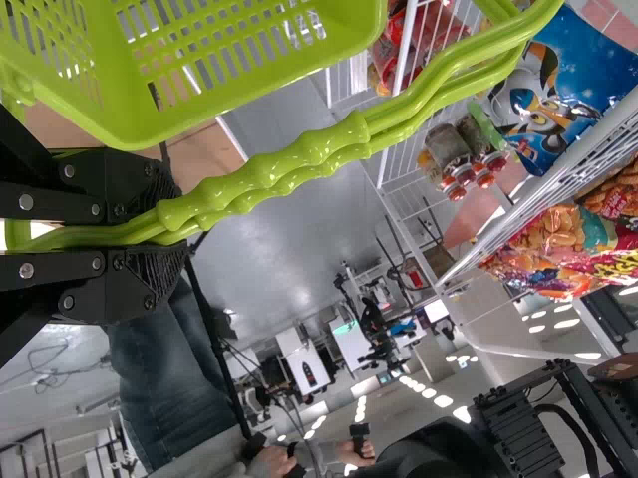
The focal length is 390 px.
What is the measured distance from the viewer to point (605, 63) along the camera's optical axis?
391 millimetres

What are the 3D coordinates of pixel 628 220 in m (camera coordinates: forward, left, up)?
(0.628, -0.503, 0.024)

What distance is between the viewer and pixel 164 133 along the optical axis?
296 millimetres

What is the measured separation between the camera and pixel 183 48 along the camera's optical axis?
0.315 meters

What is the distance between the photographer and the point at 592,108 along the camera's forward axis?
1.331ft

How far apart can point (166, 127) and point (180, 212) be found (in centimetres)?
18.9

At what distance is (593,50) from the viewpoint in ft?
1.301

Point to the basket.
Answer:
(189, 100)

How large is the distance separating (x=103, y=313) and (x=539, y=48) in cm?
49.2

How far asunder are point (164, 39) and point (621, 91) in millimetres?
429

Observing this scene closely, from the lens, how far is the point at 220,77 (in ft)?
1.020

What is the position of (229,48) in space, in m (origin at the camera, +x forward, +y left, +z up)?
(0.310, 0.071, 0.149)

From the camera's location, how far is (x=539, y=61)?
0.430 meters

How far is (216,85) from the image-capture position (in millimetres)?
308
